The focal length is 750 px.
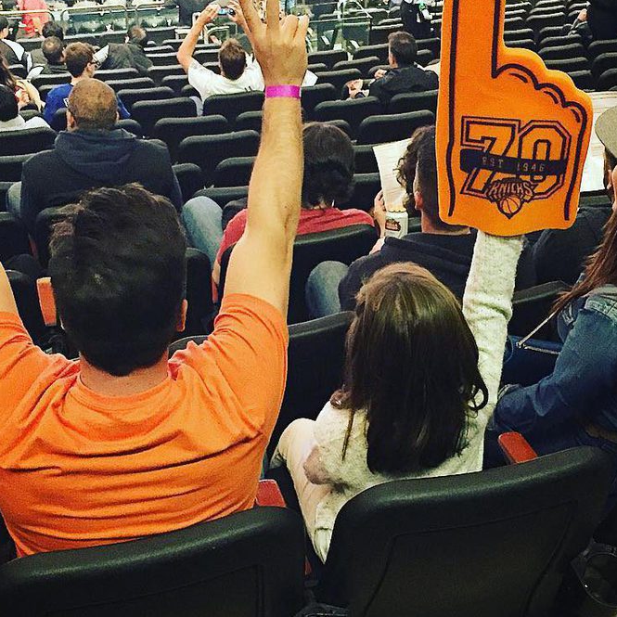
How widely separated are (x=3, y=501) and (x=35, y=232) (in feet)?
6.58

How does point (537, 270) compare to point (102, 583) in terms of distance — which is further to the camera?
point (537, 270)

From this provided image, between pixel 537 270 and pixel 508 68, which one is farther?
pixel 537 270

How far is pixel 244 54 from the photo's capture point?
4749 millimetres

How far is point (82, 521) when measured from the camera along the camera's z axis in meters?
1.09

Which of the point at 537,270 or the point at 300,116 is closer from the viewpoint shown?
the point at 300,116

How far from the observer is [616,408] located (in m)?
1.60

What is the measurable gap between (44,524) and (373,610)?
58 centimetres

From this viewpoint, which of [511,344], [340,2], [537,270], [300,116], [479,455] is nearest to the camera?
[300,116]

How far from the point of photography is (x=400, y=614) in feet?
4.41

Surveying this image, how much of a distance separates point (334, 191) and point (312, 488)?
133 cm

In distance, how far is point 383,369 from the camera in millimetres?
1307

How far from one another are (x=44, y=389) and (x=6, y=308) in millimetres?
143

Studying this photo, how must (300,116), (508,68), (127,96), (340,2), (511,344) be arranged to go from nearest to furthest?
(508,68) → (300,116) → (511,344) → (127,96) → (340,2)

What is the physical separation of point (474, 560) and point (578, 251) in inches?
53.5

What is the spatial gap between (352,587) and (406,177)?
1382 mm

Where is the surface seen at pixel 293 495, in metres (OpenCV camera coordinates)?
(-0.04, 0.44, 1.79)

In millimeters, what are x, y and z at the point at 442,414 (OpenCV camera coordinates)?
(237, 187, 1333)

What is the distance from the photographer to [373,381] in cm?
132

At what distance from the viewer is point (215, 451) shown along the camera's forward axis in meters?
1.09

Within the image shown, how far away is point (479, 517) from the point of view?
3.84 feet

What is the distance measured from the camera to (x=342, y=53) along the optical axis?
22.6ft

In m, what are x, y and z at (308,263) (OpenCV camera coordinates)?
(0.00, -0.15, 2.49)
